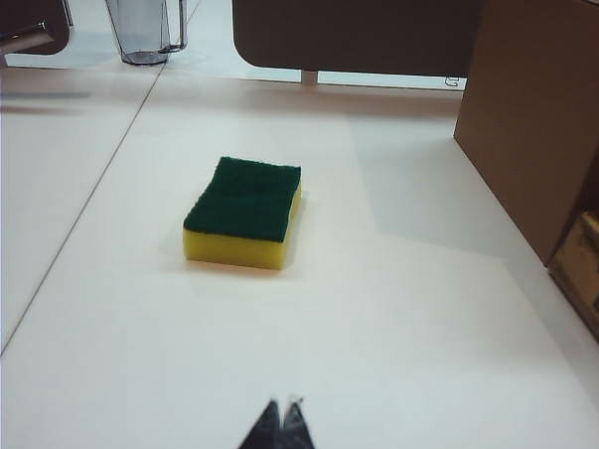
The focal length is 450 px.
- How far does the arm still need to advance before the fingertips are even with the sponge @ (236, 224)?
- 21.5 cm
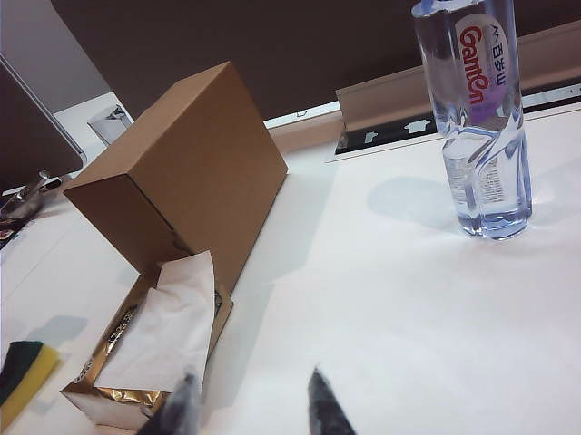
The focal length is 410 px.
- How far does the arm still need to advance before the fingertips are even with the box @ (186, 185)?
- 29.8 cm
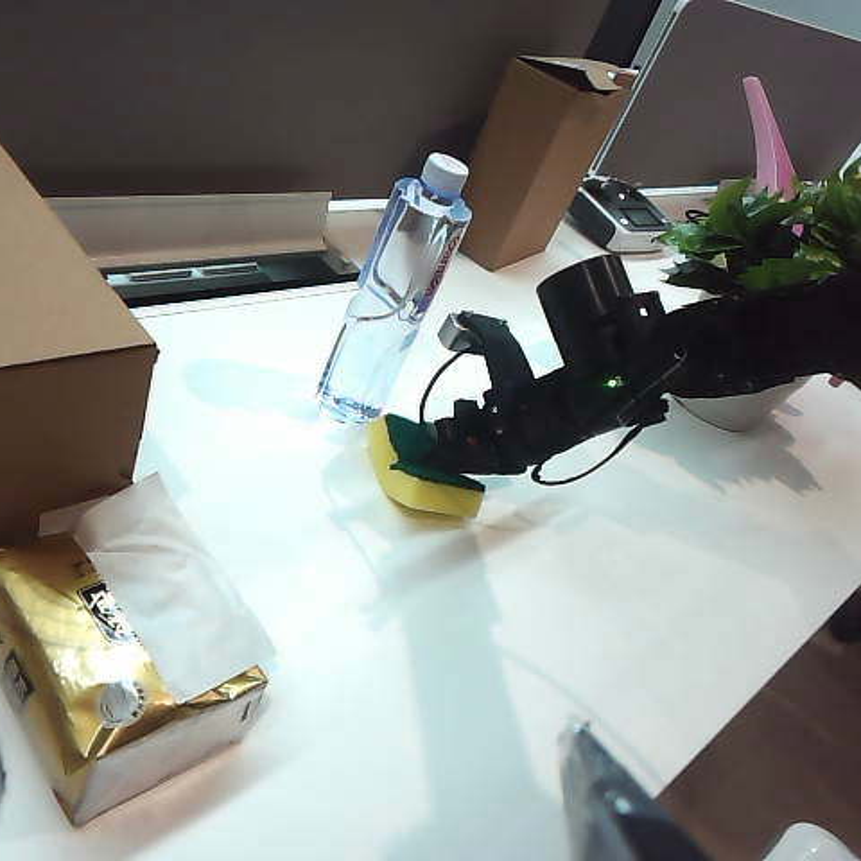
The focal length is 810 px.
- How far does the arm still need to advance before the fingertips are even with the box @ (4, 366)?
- 26.8 cm
